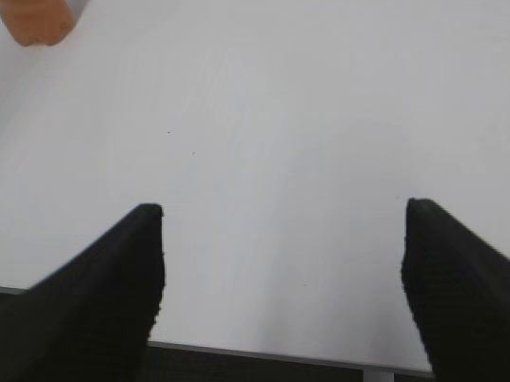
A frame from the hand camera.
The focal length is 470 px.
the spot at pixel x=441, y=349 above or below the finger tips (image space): below
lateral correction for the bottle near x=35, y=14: left
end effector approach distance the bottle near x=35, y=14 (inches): 13.3
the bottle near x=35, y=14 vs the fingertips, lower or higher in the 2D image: higher
